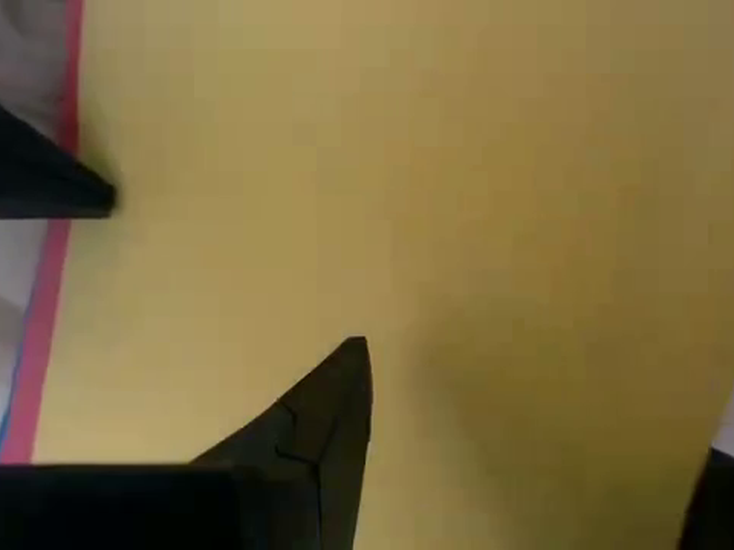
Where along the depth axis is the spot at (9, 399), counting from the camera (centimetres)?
approximately 23.1cm
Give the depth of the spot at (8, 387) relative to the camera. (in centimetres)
approximately 23.1cm
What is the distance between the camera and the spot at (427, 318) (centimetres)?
approximately 15.0cm
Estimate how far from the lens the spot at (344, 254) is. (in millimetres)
approximately 160mm
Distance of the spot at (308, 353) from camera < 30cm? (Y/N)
Y
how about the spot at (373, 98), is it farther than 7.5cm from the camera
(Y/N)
Y
